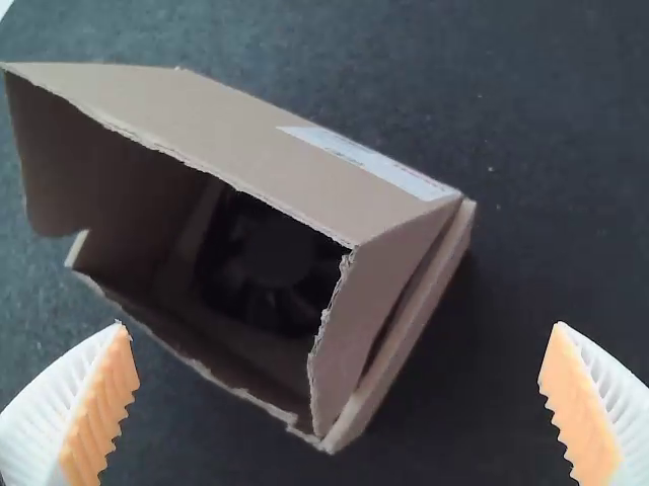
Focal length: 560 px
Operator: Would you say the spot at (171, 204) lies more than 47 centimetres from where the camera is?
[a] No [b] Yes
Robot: [a]
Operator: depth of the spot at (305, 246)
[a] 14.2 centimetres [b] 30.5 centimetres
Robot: [b]
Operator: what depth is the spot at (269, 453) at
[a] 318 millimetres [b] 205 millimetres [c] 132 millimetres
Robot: [a]
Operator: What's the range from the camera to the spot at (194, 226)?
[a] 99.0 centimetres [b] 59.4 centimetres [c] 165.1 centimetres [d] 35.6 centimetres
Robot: [d]
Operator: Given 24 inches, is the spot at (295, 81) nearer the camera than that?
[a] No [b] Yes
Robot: [b]
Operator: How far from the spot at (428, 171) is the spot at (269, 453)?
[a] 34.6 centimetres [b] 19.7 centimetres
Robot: [b]
